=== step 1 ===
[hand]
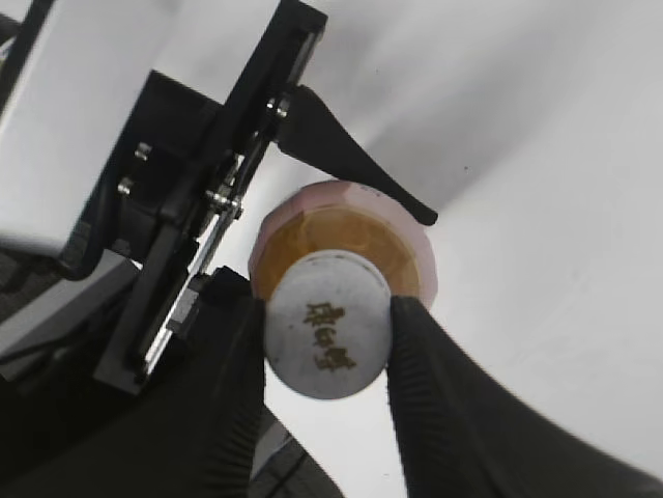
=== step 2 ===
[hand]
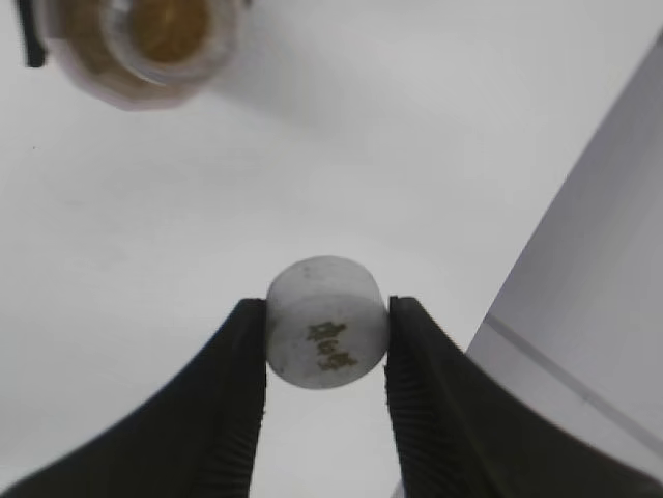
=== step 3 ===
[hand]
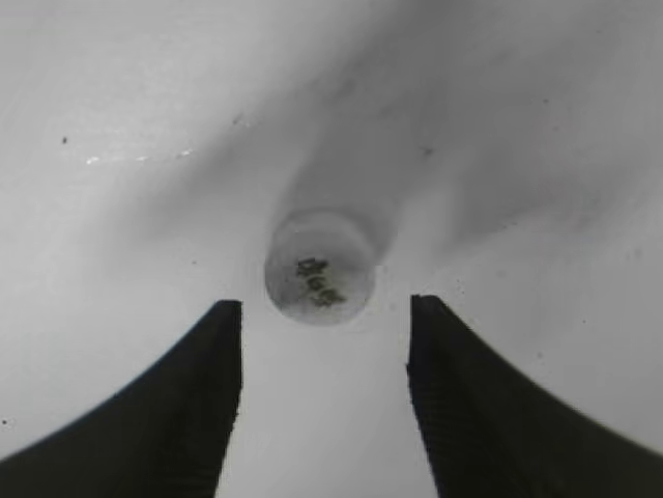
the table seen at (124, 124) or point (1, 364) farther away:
point (1, 364)
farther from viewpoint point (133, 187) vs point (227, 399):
point (133, 187)
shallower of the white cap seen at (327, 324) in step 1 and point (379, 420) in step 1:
white cap seen at (327, 324) in step 1
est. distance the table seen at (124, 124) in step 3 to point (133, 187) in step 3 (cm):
1.6
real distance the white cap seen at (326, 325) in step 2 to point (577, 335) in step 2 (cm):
60.8
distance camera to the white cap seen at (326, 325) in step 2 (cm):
12.0
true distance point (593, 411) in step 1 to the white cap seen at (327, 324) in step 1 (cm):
29.4
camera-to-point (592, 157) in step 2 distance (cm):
54.8
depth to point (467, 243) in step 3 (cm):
14.5
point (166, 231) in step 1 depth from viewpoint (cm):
16.5
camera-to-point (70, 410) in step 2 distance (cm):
38.2
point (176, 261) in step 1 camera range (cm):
18.0
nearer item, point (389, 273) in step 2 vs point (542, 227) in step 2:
point (389, 273) in step 2
